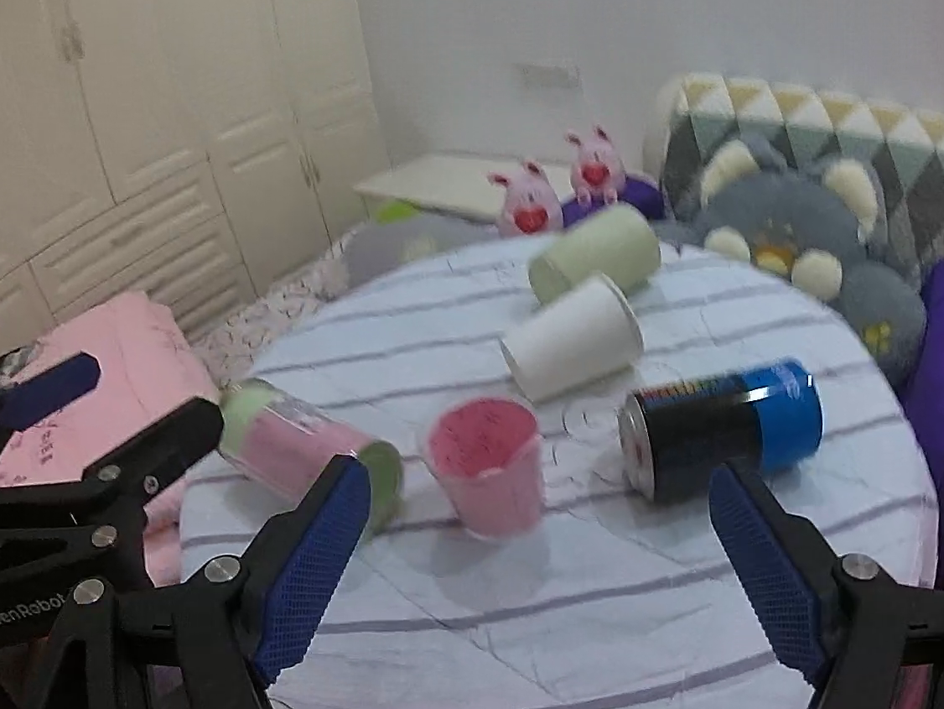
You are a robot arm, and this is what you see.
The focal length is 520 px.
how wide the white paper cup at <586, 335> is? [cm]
About 6.2 centimeters
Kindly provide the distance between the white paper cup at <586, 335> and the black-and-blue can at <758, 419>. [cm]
About 13.5 centimeters
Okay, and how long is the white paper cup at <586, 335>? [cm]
About 9.3 centimeters
